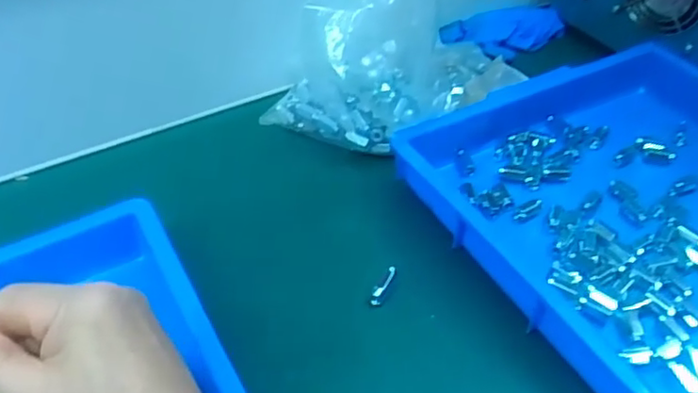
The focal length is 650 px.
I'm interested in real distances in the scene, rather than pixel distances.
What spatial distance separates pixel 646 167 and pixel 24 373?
1.519 ft

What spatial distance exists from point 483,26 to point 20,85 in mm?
429

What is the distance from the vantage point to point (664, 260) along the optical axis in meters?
0.45

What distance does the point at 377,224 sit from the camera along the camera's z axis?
1.609ft

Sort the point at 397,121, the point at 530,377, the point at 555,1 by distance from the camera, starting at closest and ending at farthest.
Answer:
the point at 530,377, the point at 397,121, the point at 555,1

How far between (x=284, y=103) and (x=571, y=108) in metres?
0.25

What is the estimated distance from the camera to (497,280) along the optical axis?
438mm

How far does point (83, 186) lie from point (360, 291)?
0.837 feet

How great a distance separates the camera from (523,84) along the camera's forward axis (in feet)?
1.78

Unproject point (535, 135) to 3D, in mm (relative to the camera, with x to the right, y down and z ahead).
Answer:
(158, -52, 544)

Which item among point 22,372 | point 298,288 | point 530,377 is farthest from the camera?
point 298,288

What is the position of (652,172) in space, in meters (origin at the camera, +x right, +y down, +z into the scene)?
(0.243, -0.019, 0.515)

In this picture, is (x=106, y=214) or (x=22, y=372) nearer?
(x=22, y=372)

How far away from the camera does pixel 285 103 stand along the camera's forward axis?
1.863 feet

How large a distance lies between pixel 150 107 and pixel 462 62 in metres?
0.28

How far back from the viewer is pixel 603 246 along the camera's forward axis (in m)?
0.45

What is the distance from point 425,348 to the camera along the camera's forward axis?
0.41 meters

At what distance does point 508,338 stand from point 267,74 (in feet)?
0.98

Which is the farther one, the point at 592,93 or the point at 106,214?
the point at 592,93

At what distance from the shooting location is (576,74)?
0.55m

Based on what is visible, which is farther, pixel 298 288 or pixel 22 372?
pixel 298 288

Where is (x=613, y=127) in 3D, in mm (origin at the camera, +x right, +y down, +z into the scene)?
(229, -59, 555)

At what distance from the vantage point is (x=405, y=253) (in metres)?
0.47
